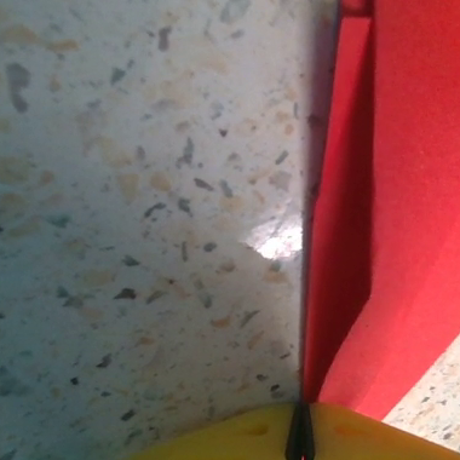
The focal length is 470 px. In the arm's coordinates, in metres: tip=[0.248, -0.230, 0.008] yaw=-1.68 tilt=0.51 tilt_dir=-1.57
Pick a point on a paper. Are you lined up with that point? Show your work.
Paper: pixel (458, 167)
Where the gripper would land: (299, 422)
Offset right in the image ≈ 0.031 m
Offset up in the image ≈ 0.049 m
Image right, in the arm's axes = (cos(yaw), sin(yaw)) = (cos(-1.68), sin(-1.68)) = (-0.109, -0.994)
Image up, in the arm's axes = (-sin(yaw), cos(yaw)) = (0.994, -0.109)
Move = offset right * image right + offset up * image up = 0.031 * (-0.109, -0.994) + 0.049 * (0.994, -0.109) = (0.045, -0.036) m
New position = tip + move = (0.248, -0.230) + (0.045, -0.036) = (0.293, -0.266) m
Distance to move = sqrt(0.045^2 + (-0.036)^2) = 0.058 m
Lined up (within 0.02 m)? 0.058 >= 0.02, so no
